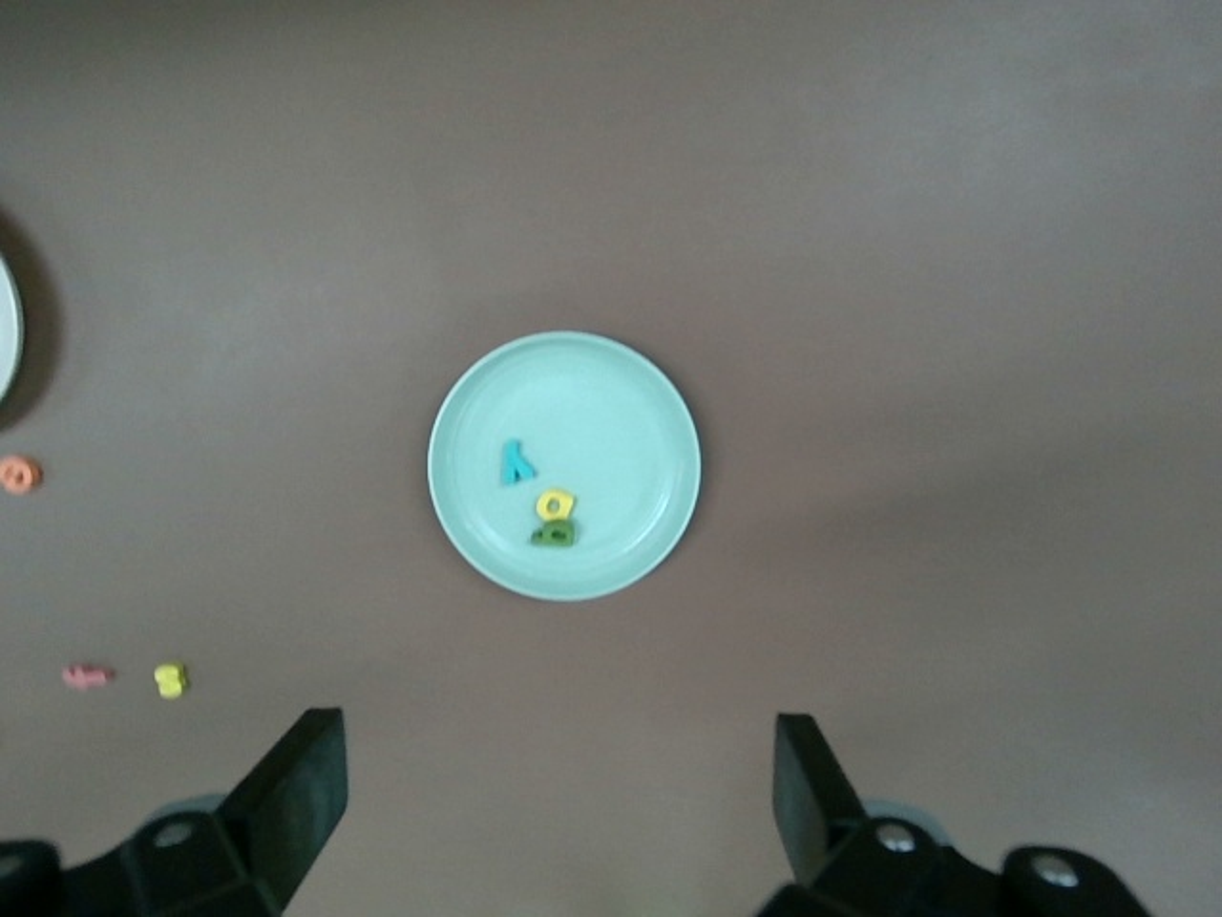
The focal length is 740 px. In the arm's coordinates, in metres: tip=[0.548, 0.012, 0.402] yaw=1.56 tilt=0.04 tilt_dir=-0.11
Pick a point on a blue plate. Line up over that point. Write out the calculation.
Blue plate: at (604, 428)
Where the gripper would land: (598, 460)
Offset right in the image ~ 0.005 m
Offset up in the image ~ 0.024 m
Image right, in the arm's axes = (cos(yaw), sin(yaw)) = (cos(1.56), sin(1.56)) = (0.011, 1.000)
Image up, in the arm's axes = (-sin(yaw), cos(yaw)) = (-1.000, 0.011)
Move = offset right * image right + offset up * image up = 0.005 * (0.011, 1.000) + 0.024 * (-1.000, 0.011) = (-0.024, 0.005) m
Target = tip + move = (0.548, 0.012) + (-0.024, 0.005) = (0.524, 0.017) m
Distance to move = sqrt((-0.024)**2 + 0.005**2) = 0.025 m
Lined up already (within 0.02 m)? 0.025 >= 0.02, so no
